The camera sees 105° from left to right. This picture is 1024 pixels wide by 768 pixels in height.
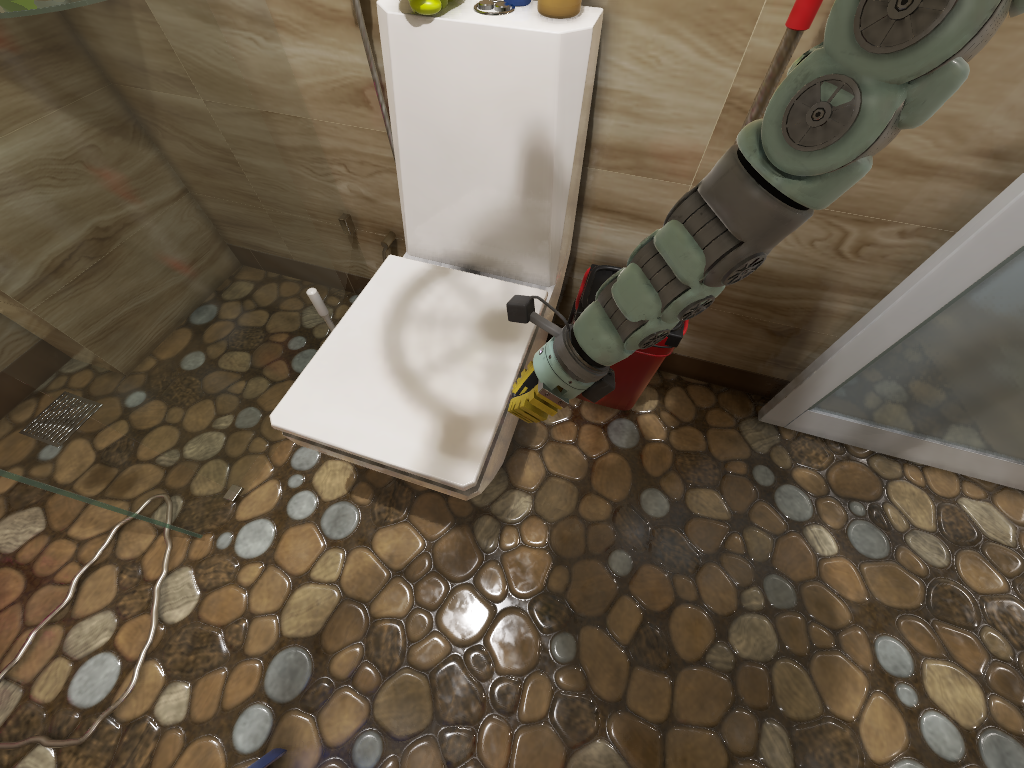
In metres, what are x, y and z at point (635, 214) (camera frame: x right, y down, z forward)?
(0.277, -0.380, 0.878)

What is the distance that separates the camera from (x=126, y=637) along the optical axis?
0.877 m

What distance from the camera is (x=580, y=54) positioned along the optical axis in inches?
23.21

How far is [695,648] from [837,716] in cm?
28.9

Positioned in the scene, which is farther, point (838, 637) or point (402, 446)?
point (838, 637)

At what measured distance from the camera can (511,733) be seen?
2.601 feet

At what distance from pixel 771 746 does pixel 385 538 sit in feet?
3.042

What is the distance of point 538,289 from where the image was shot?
2.671 ft

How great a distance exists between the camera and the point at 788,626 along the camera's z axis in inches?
35.24

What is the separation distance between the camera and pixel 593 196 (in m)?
0.875

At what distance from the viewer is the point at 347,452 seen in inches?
24.82

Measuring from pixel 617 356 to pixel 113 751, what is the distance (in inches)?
48.42

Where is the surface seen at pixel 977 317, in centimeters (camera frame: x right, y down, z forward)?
(87.1, -12.4, 73.4)

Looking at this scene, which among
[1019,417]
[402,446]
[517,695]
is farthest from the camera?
[1019,417]

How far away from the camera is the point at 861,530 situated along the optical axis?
3.314 feet

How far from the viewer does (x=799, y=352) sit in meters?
1.045

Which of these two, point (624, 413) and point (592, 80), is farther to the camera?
point (624, 413)

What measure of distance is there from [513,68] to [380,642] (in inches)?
44.72

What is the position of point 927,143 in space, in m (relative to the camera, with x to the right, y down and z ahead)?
(0.669, -0.387, 0.632)

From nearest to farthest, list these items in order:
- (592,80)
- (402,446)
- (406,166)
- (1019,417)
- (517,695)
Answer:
(402,446) → (592,80) → (406,166) → (517,695) → (1019,417)

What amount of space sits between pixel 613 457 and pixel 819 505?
547 millimetres

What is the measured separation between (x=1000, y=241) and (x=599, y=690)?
107.4cm

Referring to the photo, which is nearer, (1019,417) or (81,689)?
(81,689)
